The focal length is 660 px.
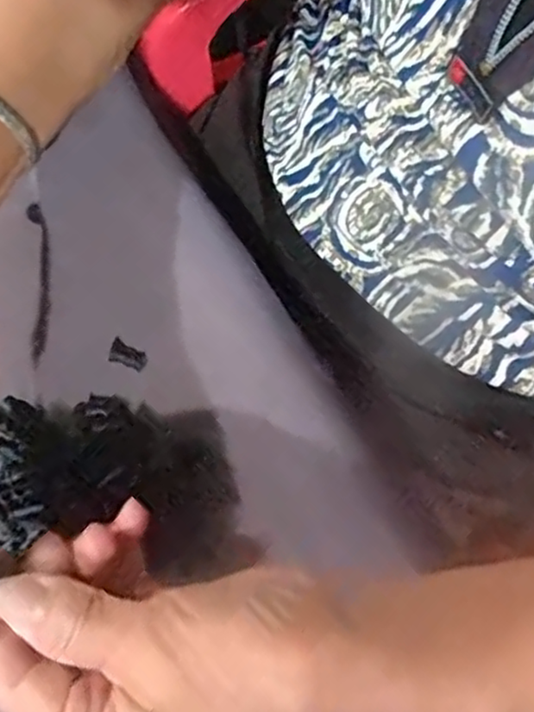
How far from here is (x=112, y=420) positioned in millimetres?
312

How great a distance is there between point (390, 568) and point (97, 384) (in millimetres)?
155

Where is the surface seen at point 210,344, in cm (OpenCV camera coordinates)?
(-2.6, -0.6, 31.8)

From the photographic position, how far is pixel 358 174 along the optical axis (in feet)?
1.017

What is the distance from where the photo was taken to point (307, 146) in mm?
334

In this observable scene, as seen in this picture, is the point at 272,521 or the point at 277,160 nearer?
the point at 272,521

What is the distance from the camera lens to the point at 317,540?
1.001 ft

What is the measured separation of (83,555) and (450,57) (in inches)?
8.96

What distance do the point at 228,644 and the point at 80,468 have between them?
0.411 ft

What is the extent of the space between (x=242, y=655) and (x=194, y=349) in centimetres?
14.5

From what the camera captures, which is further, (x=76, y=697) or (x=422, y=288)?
(x=422, y=288)

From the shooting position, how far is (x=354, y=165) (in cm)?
31.1

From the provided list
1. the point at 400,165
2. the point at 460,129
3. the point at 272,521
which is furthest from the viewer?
the point at 272,521

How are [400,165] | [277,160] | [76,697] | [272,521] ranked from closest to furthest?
[76,697] < [400,165] < [272,521] < [277,160]

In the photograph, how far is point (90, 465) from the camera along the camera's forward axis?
0.307 m

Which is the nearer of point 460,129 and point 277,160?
point 460,129

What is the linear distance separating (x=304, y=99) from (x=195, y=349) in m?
0.142

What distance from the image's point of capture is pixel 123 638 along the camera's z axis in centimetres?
21.6

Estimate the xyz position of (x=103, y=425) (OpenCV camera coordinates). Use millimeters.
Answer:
(-74, 30, 311)

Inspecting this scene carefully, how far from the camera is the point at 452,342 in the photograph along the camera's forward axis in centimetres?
32.2

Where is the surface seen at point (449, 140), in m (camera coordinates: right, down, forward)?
(0.073, -0.086, 0.256)

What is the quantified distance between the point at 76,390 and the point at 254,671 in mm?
159

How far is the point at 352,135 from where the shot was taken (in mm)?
309
